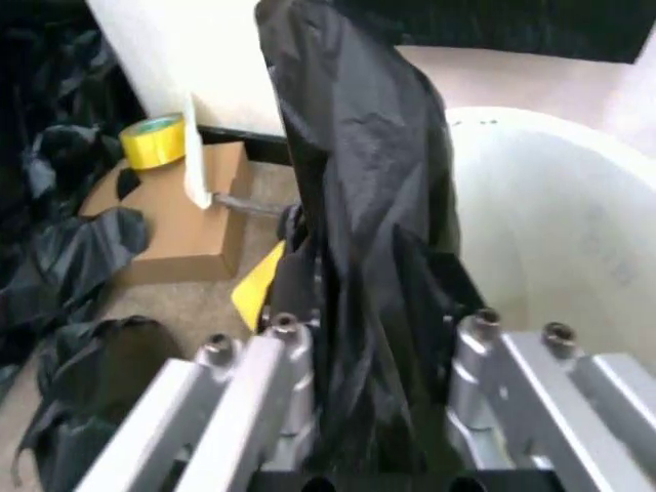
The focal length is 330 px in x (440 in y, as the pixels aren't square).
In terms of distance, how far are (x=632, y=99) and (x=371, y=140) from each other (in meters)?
0.412

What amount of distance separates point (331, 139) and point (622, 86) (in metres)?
0.413

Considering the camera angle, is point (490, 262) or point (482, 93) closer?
point (490, 262)

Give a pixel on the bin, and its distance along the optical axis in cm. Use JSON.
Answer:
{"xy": [554, 236], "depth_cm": 26.5}

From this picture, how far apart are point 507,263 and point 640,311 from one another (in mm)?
96

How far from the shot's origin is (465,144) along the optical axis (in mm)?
260

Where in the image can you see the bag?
(358, 236)

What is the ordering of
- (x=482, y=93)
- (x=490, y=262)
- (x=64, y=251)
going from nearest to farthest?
(x=490, y=262)
(x=482, y=93)
(x=64, y=251)

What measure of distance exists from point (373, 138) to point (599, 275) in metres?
0.227

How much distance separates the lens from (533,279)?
0.294 metres

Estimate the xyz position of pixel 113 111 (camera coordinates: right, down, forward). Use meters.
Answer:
(-0.387, -0.187, 0.611)

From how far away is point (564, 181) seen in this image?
0.242 meters

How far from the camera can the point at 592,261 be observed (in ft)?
0.811

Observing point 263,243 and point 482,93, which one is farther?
point 263,243

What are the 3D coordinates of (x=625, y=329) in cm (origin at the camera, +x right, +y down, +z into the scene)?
(21.9, 4.5, 23.7)

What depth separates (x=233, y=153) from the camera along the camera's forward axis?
1.966 feet

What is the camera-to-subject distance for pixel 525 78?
391 millimetres

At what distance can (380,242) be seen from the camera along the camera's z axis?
123 mm

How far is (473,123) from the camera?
9.84 inches
